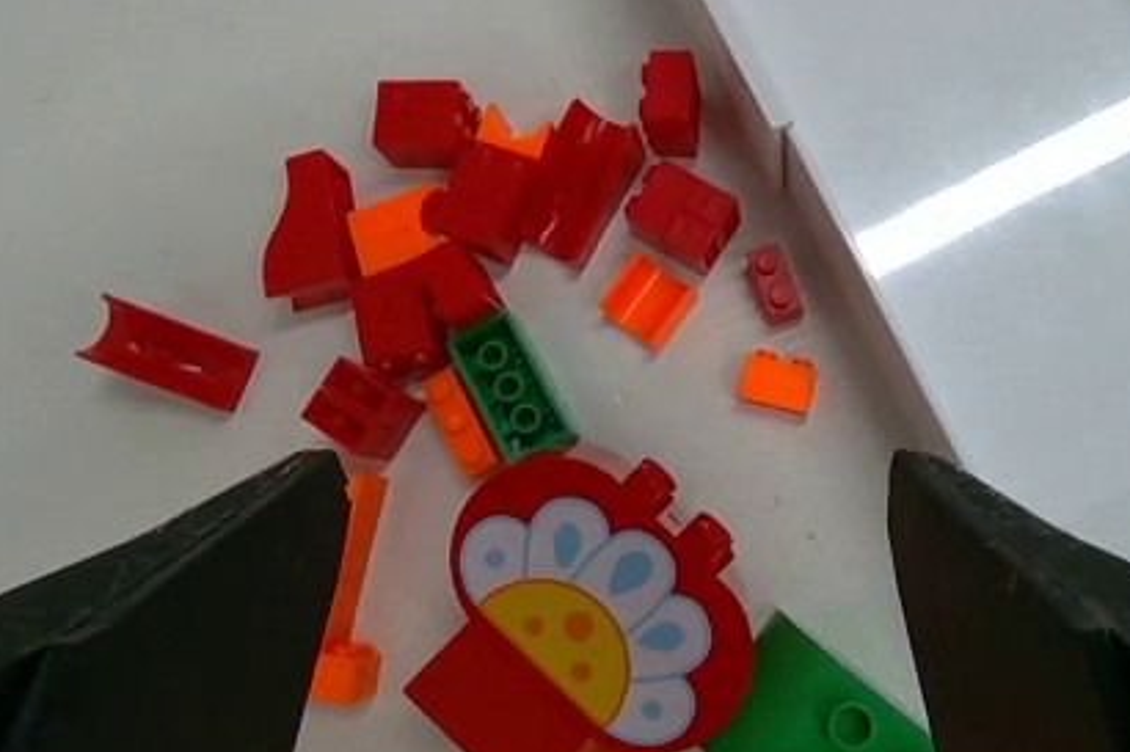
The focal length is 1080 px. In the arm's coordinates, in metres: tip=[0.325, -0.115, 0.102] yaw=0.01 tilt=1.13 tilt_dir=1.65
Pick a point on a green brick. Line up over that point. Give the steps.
Green brick: at (817, 747)
Where the gripper would land: (656, 509)
Gap right in the picture ≈ 0.028 m
Gap up in the picture ≈ -0.044 m
Picture right, in the arm's axes = (cos(yaw), sin(yaw)) = (cos(0.01), sin(0.01)) = (1.000, 0.010)
Picture up, in the arm's axes = (-sin(yaw), cos(yaw)) = (-0.010, 1.000)
Move = gap right × picture right + gap up × picture up = 0.028 × (1.000, 0.010) + (-0.044) × (-0.010, 1.000) = (0.028, -0.044) m
New position = tip + move = (0.325, -0.115) + (0.028, -0.044) = (0.353, -0.159) m
Length of the move = √(0.028² + (-0.044)²) = 0.052 m
Lined up to begin with (within 0.02 m)? 0.052 ≥ 0.02, so no
